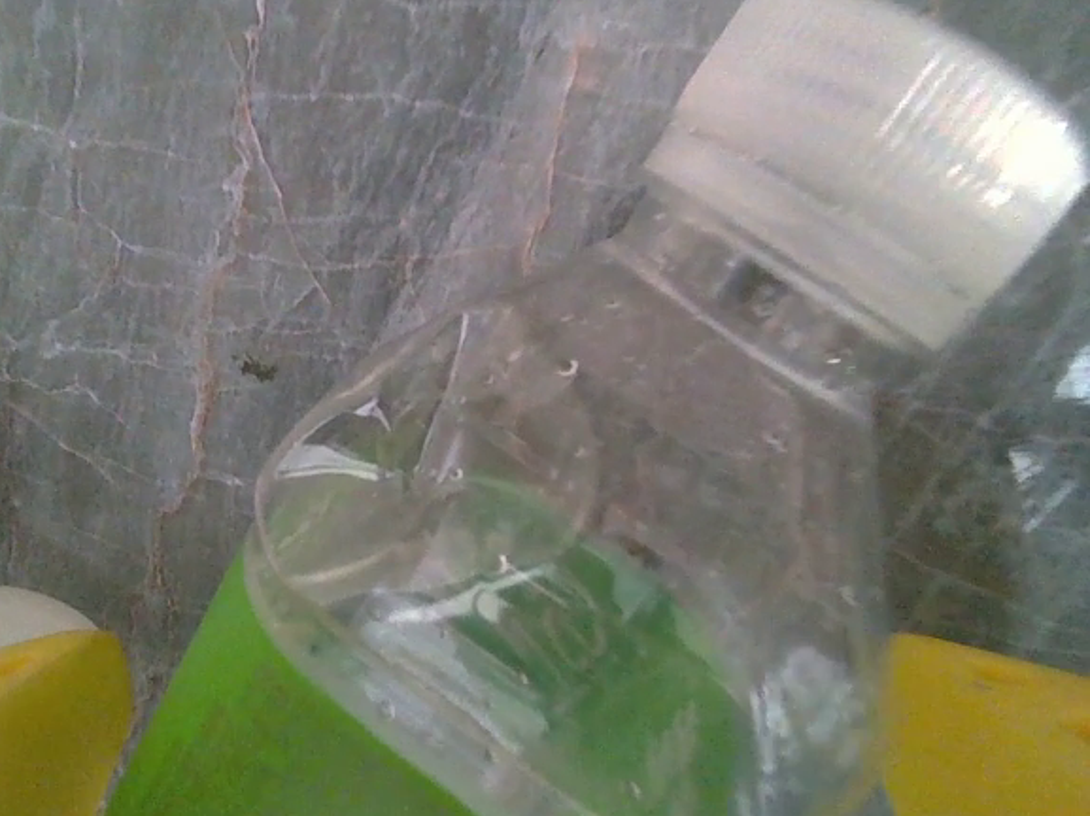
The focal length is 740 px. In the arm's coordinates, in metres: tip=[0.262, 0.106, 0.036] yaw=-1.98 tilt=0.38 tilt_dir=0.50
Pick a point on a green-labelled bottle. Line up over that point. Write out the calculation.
Green-labelled bottle: pixel (580, 569)
Spot straight below the gripper: (496, 668)
Error right in the picture ≈ 0.010 m
Error up in the picture ≈ 0.013 m
Picture right, in the arm's axes = (cos(yaw), sin(yaw)) = (cos(-1.98), sin(-1.98)) = (-0.398, -0.917)
Picture up, in the arm's axes = (-sin(yaw), cos(yaw)) = (0.917, -0.398)
Move = error right × picture right + error up × picture up = 0.010 × (-0.398, -0.917) + 0.013 × (0.917, -0.398) = (0.008, -0.014) m
Target = tip + move = (0.262, 0.106) + (0.008, -0.014) = (0.270, 0.092) m
Distance to move = √(0.008² + (-0.014)²) = 0.016 m
Lined up already (within 0.02 m)? 0.016 < 0.02, so yes
